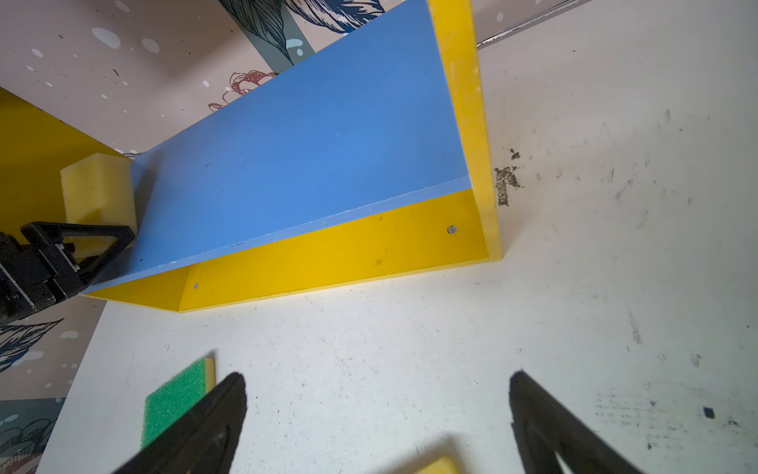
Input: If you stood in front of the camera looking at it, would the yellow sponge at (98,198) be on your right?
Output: yes
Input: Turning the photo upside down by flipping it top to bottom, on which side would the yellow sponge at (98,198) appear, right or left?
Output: left
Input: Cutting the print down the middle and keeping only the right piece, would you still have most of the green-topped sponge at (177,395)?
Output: no
